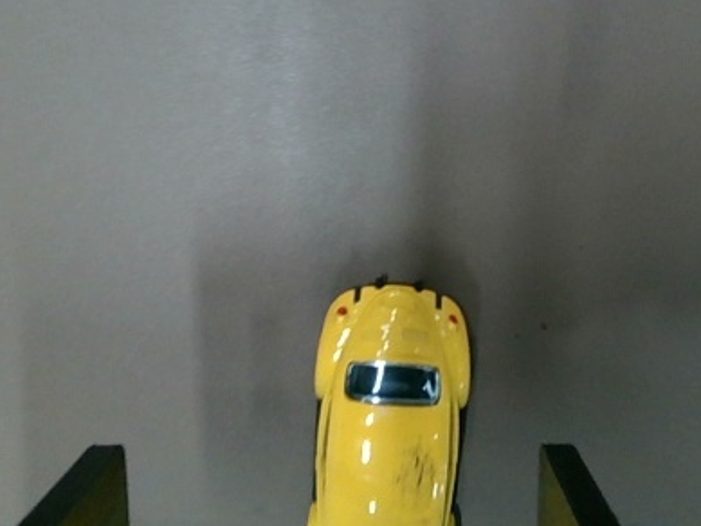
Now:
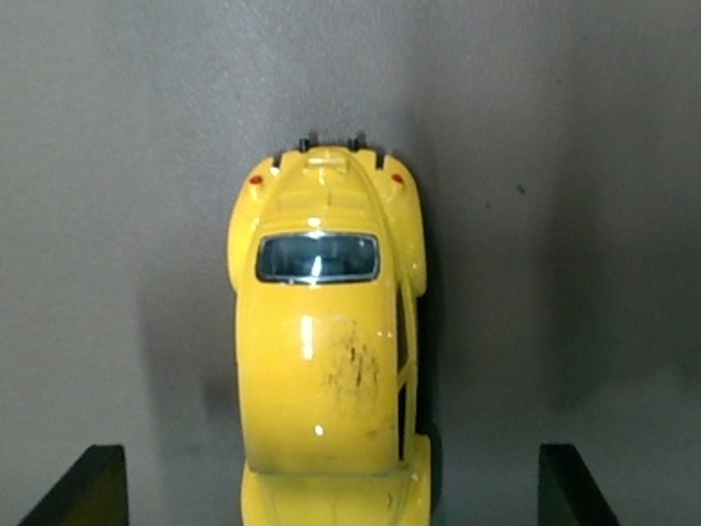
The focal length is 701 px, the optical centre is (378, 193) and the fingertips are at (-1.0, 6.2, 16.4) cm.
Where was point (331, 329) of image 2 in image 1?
[402, 441]
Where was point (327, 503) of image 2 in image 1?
out of view
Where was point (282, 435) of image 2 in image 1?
[353, 516]
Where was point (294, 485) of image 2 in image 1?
out of view
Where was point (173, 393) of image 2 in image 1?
[246, 462]
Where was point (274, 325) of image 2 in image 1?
[356, 434]
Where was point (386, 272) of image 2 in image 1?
[444, 397]
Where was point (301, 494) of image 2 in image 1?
out of view
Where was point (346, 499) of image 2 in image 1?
out of view
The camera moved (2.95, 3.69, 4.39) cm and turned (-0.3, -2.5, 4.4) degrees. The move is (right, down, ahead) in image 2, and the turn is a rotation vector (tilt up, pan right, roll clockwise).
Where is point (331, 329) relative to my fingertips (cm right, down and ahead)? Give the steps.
In image 1: (402, 441)
Lens distortion: small
With the camera's turn undone = (402, 441) rotated by (0.3, 2.5, -4.4) degrees = (451, 434)
Disparity in x = 451 − 331 = 120 px
Pixels from centre = 451 − 378 = 73 px
Depth = (focal length × move right − pixels from centre × move ahead) ÷ disparity = (701 × 2.95 − 73 × 4.39) ÷ 120 = (2067.95 − 320.47) ÷ 120 = 1747.48 ÷ 120 = 14.6 cm
Right of the camera = (x − centre x) × depth ÷ focal length = (331 − 378) × 14.6 ÷ 701 = -1.0 cm
Down from the camera = (y − centre y) × depth ÷ focal length = (329 − 193) × 14.6 ÷ 701 = 2.8 cm
From the fingertips = (right, down, depth) − fingertips = (-1.0, 2.8, 14.6) − (-1.0, 6.2, 16.4) = (0.0, -3.4, -1.8) cm
Would the fingertips close on that exact spot? no
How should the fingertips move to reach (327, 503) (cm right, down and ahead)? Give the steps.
In image 1: out of view, so can't triangulate
Estimated depth ≈ 16.4 cm
Right of the camera = (x − centre x) × depth ÷ focal length = (327 − 378) × 16.4 ÷ 701 = -1.2 cm
Down from the camera = (y − centre y) × depth ÷ focal length = (503 − 193) × 16.4 ÷ 701 = 7.3 cm
From the fingertips = (right, down, depth) − fingertips = (-1.2, 7.3, 16.4) − (-1.0, 6.2, 16.4) = (-0.2, 1.1, 0.0) cm
Would the fingertips close on that exact spot? maybe
